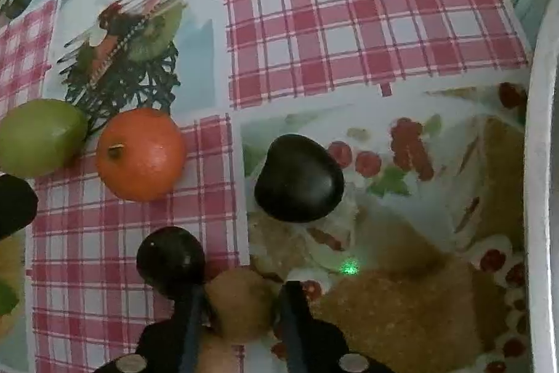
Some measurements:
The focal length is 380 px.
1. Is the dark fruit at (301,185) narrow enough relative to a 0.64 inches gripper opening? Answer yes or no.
No
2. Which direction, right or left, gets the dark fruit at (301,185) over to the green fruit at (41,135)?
Left
